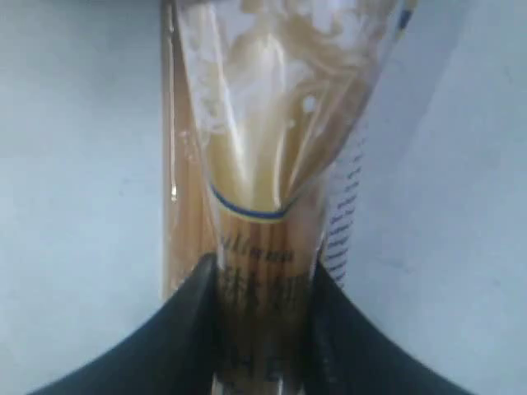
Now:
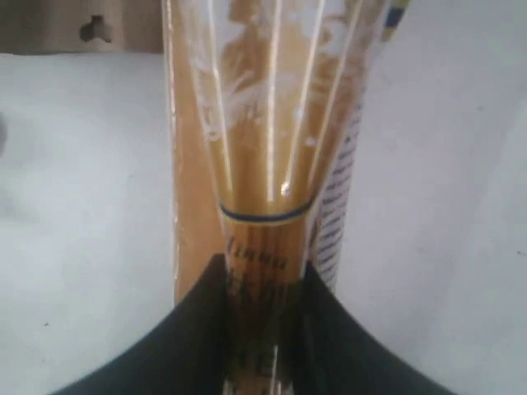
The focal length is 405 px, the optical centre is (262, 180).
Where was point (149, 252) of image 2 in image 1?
[143, 277]
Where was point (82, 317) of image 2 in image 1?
[39, 355]
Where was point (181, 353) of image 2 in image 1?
on the gripper
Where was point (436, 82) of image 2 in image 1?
out of view
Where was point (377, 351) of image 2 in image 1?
on the gripper
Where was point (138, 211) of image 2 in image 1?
[131, 224]
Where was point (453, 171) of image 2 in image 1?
out of view
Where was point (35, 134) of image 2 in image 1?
out of view
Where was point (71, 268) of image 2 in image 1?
[24, 295]
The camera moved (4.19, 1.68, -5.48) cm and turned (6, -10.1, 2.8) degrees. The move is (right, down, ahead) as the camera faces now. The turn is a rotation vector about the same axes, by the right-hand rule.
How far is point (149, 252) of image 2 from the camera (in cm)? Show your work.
Same point in image 1: (143, 277)
Lens distortion: small
Corrected for the turn = (143, 277) rotated by (-6, 10.1, -2.8) degrees = (221, 323)
Shift in x = 221 − 149 = 72 px
Pixels from centre = 221 − 262 = -41 px
Depth = (focal length × move right − pixels from centre × move ahead) ÷ shift = (405 × 4.19 − (-41) × (-5.48)) ÷ 72 = (1696.95 − 224.68) ÷ 72 = 1472.27 ÷ 72 = 20.4 cm
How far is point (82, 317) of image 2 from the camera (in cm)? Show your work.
Same point in image 1: (39, 355)
Lens distortion: small
Corrected for the turn = (39, 355) rotated by (-6, 10.1, -2.8) degrees = (125, 401)
Shift in y = 401 − 317 = 84 px
Pixels from centre = 401 − 180 = 221 px
Depth = (focal length × move down − pixels from centre × move ahead) ÷ shift = (405 × 1.68 − 221 × (-5.48)) ÷ 84 = (680.4 − (-1211.08)) ÷ 84 = 1891.48 ÷ 84 = 22.5 cm
